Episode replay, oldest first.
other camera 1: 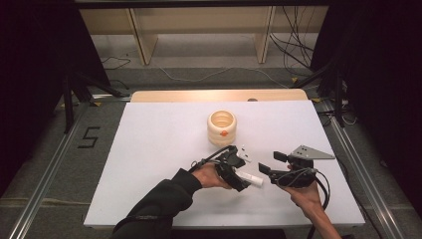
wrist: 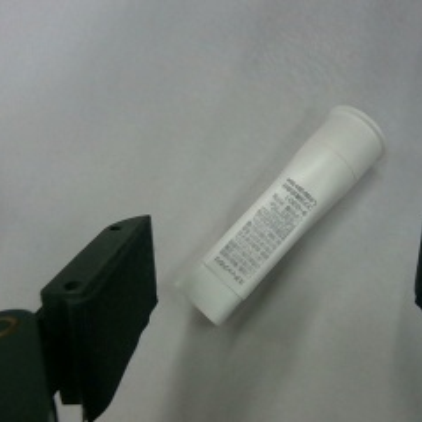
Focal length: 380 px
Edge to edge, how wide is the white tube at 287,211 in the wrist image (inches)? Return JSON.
{"result_in": 0.8}
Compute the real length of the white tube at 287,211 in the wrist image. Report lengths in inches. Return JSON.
{"result_in": 3.7}
